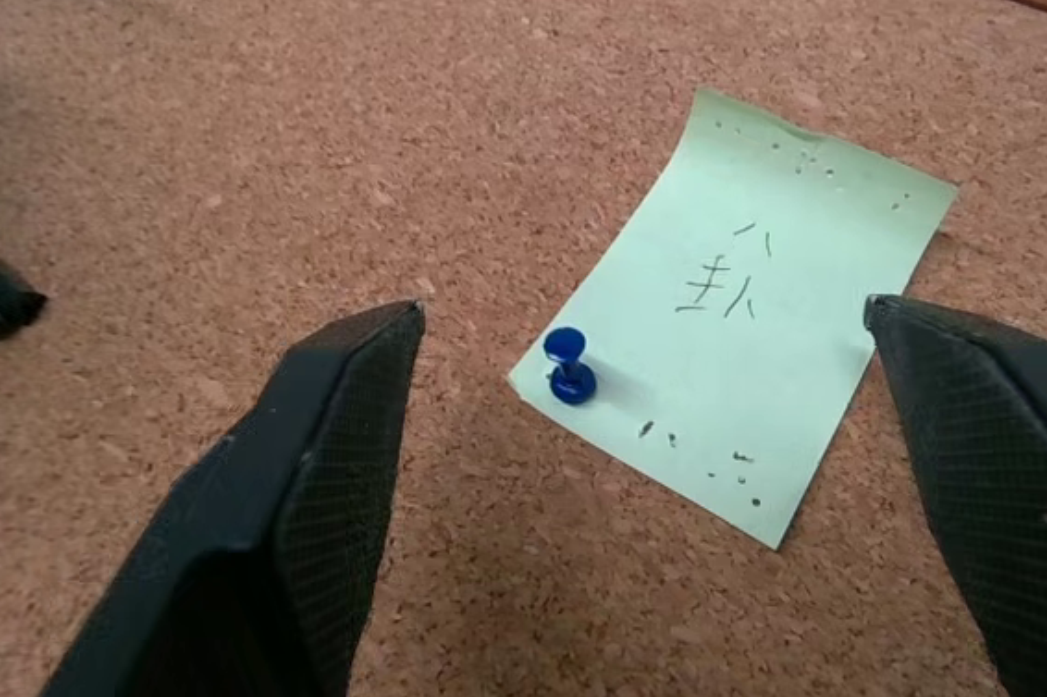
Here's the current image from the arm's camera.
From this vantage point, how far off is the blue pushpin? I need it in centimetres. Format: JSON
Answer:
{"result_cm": 12.0}
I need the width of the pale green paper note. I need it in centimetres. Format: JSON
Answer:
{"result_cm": 5.0}
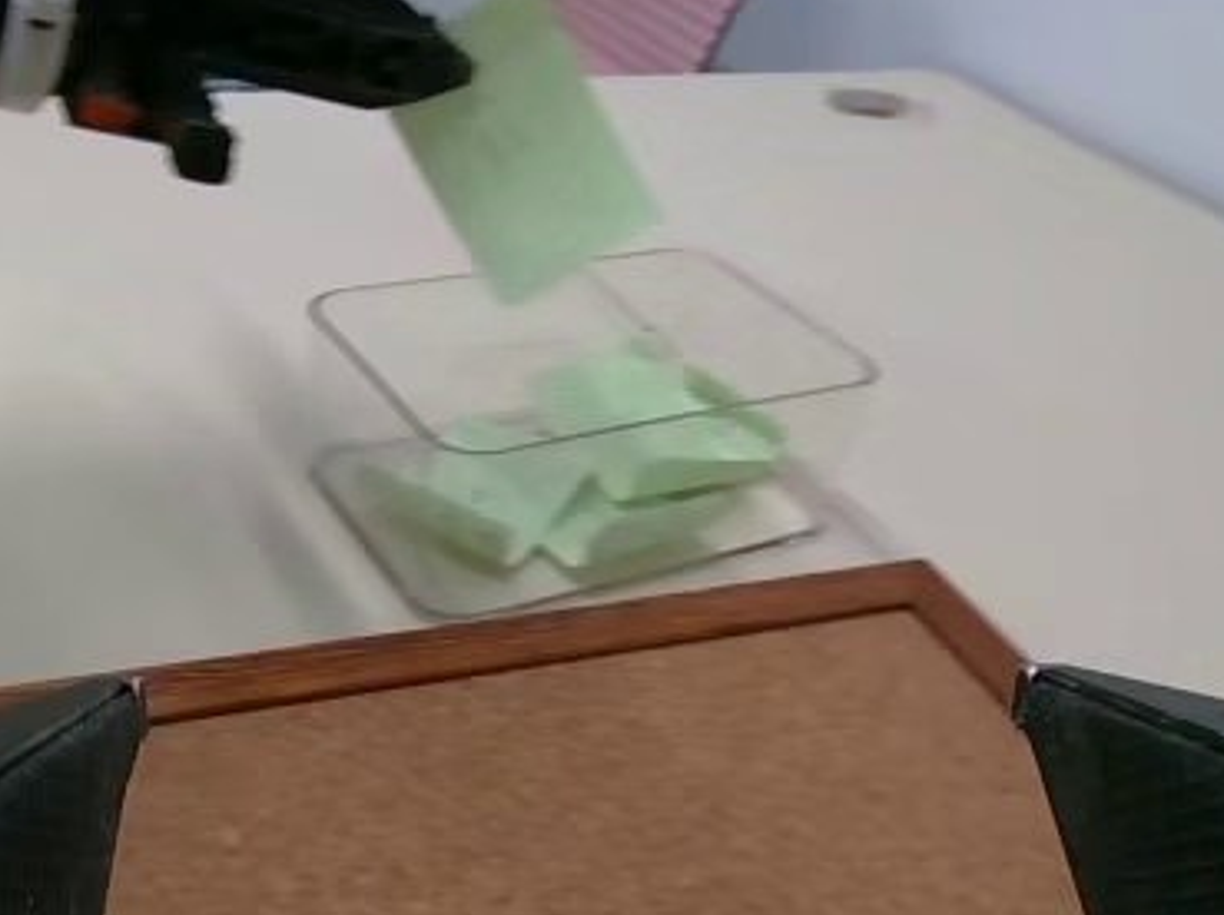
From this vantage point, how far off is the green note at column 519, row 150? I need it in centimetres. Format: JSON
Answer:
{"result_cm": 34.2}
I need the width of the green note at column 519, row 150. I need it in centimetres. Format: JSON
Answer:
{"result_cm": 5.0}
